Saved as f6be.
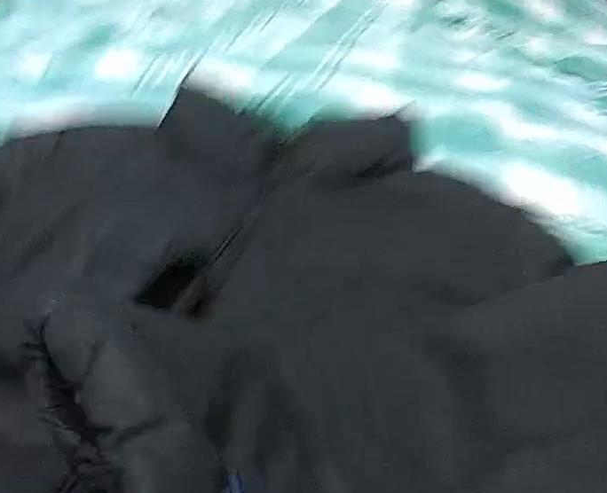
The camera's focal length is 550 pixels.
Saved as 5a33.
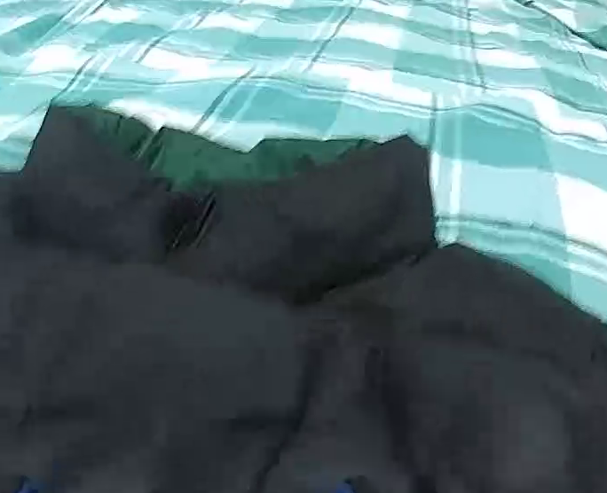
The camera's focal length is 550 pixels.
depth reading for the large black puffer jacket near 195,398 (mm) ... 160
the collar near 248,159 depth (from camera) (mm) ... 290
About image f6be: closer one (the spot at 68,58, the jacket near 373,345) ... jacket near 373,345
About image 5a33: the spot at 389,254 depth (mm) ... 241
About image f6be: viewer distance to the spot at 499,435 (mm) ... 232
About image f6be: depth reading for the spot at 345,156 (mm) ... 418
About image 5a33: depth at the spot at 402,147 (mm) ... 275
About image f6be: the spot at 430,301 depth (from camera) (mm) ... 305
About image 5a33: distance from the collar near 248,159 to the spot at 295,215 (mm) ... 62
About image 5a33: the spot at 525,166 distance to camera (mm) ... 394
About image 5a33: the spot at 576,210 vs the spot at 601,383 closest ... spot at 601,383
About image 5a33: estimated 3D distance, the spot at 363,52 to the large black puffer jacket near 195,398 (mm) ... 507
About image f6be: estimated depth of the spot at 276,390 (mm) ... 239
